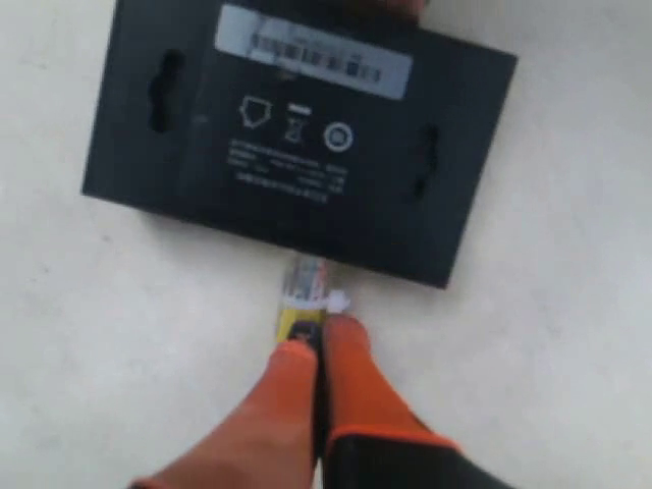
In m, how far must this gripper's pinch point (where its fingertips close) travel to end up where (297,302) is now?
0.016

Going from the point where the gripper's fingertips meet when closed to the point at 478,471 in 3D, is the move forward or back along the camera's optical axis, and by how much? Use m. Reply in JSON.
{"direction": "back", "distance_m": 0.055}

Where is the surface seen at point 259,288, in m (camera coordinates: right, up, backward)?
(-0.019, -0.019, -0.144)

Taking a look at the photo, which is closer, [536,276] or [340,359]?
[340,359]

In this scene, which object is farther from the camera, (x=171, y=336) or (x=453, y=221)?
(x=171, y=336)

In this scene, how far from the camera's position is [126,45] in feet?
0.353

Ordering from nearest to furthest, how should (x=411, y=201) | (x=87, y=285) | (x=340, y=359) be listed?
(x=340, y=359) → (x=411, y=201) → (x=87, y=285)

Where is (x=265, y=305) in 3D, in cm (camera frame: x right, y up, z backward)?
(-1.7, -2.3, -14.5)

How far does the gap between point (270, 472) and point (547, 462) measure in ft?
0.422

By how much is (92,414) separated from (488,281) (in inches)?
4.84

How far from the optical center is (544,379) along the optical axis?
0.151 m

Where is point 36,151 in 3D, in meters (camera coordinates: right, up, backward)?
(-0.078, 0.020, -0.137)

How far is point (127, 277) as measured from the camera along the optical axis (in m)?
0.143

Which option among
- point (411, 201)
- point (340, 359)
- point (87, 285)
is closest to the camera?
point (340, 359)

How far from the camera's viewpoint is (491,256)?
0.144m

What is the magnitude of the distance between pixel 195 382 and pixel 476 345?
8.4 centimetres

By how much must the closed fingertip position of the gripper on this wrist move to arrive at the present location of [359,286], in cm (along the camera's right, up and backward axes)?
(1.1, 1.4, -2.5)

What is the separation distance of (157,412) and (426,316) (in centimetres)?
8.5

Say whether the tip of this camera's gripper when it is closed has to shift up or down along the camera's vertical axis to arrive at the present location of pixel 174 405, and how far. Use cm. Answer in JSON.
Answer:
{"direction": "down", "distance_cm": 2.2}

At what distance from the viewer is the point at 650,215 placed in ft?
0.469

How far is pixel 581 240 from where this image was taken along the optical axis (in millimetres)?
144

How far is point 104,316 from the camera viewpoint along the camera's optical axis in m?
0.145

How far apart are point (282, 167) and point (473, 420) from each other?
99mm

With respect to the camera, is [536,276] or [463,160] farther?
[536,276]

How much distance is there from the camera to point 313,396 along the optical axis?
0.089 m

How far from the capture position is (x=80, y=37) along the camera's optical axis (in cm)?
13.3

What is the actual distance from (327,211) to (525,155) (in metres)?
0.062
